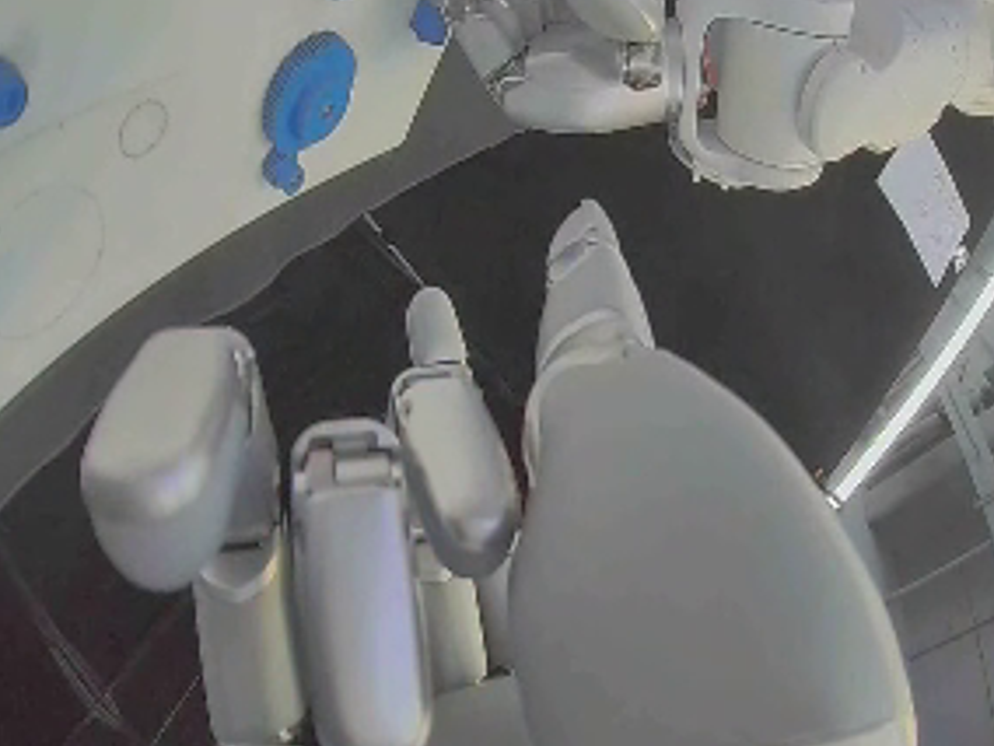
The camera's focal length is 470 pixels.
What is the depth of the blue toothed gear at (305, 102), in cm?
21.5
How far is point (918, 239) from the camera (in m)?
0.96
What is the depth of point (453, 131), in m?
0.49
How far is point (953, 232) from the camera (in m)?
0.97
